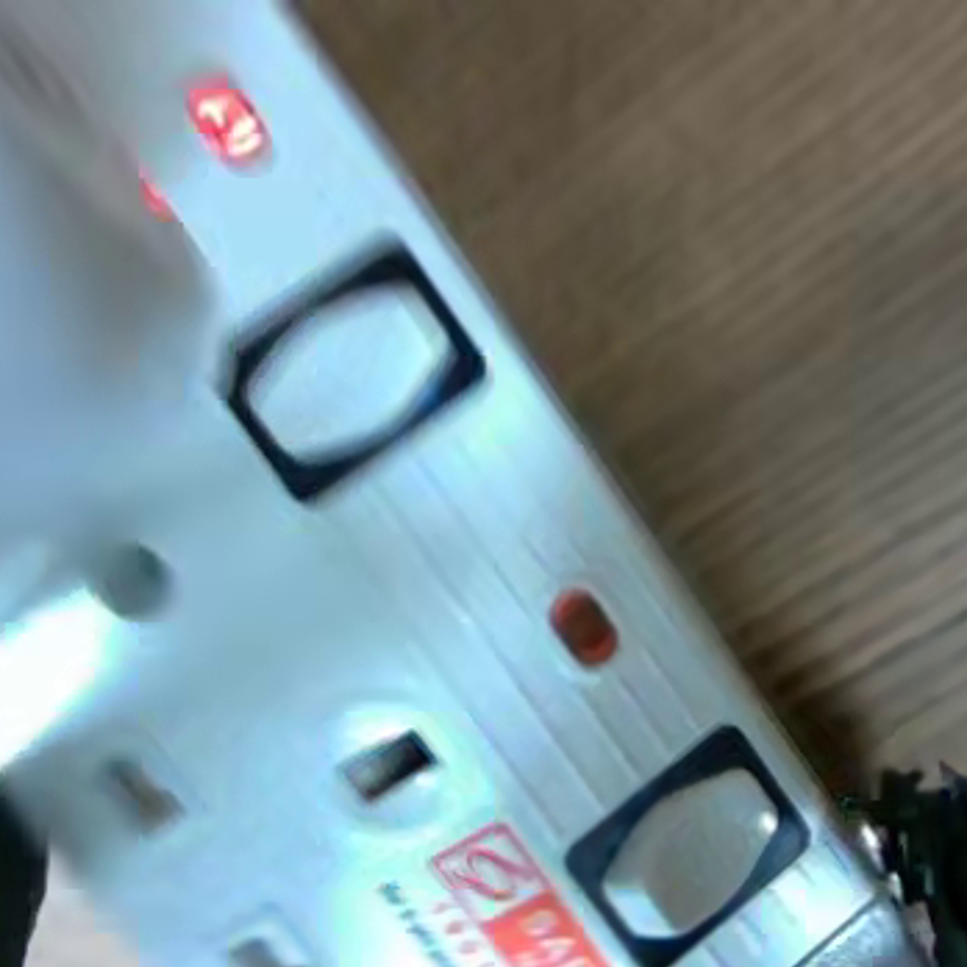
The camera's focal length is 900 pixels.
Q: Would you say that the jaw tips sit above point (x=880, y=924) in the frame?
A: Yes.
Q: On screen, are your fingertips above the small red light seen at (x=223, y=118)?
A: No.
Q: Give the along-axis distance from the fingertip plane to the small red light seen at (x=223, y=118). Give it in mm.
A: 11 millimetres.
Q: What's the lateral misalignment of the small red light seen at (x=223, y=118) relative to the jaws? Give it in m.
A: 0.022 metres to the left.
